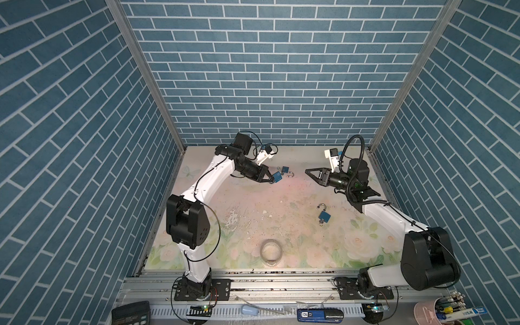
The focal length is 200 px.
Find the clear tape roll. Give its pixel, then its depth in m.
(271, 250), 0.848 m
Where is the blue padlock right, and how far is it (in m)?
(324, 216), 0.942 m
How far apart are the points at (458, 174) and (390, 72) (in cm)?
52.4
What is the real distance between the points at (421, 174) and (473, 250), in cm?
32.4
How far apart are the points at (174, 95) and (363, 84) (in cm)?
93.4
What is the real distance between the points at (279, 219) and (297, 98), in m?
0.60
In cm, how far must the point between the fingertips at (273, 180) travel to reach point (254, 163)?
12.1
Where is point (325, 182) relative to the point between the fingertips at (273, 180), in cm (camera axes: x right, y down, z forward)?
19.1, 0.1, -9.2
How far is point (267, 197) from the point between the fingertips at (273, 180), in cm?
22.4
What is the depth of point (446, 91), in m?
0.75
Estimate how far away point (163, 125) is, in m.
1.07
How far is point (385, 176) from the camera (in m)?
1.16
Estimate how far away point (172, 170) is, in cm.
117.8
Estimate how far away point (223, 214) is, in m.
0.96
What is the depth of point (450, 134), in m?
0.73
